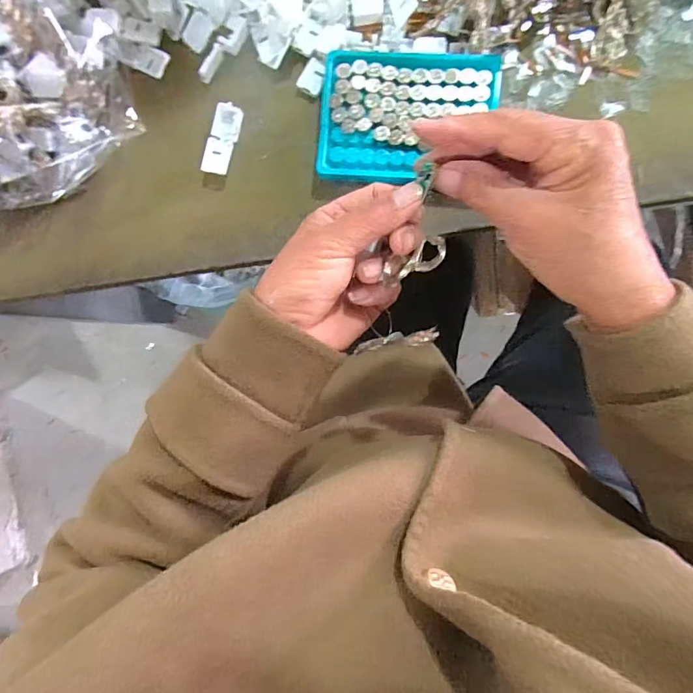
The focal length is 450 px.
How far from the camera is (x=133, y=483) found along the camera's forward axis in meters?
0.265

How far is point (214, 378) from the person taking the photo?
0.837 feet

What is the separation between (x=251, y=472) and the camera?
27.0cm

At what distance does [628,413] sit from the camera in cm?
25.5

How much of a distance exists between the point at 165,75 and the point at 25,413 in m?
1.080

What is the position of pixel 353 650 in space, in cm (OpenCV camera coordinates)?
(0.3, 12.4, 18.5)

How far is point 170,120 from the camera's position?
0.369 meters

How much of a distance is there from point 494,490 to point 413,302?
1.078 feet

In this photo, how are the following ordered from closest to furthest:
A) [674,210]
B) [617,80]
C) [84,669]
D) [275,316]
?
[84,669] < [275,316] < [617,80] < [674,210]

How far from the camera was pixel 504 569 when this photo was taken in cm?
20.6

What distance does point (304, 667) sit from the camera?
6.95 inches

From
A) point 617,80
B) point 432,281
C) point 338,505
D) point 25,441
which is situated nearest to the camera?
point 338,505

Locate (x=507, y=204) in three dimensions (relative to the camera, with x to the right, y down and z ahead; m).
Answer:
(0.081, -0.071, 0.227)

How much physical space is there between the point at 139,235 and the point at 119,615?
0.302 m

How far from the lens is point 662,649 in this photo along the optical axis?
0.163 meters

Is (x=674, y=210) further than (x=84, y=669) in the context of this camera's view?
Yes

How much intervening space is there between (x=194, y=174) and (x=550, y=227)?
0.927ft

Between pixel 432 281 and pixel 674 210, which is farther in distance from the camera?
pixel 674 210

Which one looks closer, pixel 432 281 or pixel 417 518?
pixel 417 518

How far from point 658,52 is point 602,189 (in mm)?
231

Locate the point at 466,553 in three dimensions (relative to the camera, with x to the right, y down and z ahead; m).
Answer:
(0.058, 0.100, 0.219)

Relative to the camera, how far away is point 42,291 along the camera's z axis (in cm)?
38.0

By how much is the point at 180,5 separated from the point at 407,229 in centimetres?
28.2
